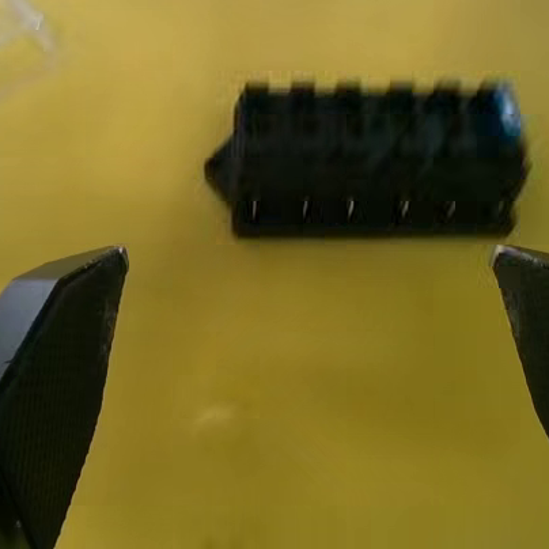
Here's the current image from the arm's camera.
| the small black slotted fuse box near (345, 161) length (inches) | 4.0 |
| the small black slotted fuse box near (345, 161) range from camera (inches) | 6.5 |
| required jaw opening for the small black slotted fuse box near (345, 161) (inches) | 1.9 |
